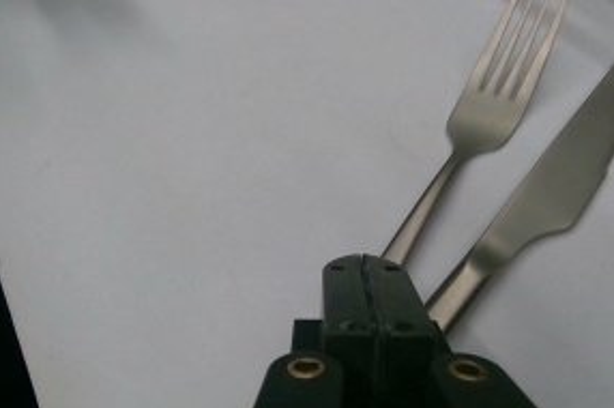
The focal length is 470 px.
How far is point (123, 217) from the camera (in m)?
0.176
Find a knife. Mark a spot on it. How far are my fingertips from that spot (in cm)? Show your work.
Where the fingertips would meet: at (349, 285), depth: about 11.2 cm
Knife: at (548, 200), depth: about 14.9 cm
Ahead = object depth - fingertip depth = 14.9 - 11.2 = 3.7 cm
Right of the fingertips: about 6.7 cm
Down from the fingertips: about -2.5 cm
Distance = sqrt(ahead^2 + right^2 + down^2) = sqrt(3.7^2 + 6.7^2 + (-2.5)^2) = 8.1 cm
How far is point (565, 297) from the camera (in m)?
0.135
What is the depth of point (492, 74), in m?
0.178
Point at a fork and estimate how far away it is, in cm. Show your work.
Pixel: (499, 91)
Opposite edges: (449, 116), (503, 143)
Size in the image = sqrt((503 - 449)^2 + (143 - 116)^2) = 60 px
True size: about 2.2 cm
Distance from the camera = focal length * true size / size in the image = 470 * 2.2 / 60 = 17.2 cm
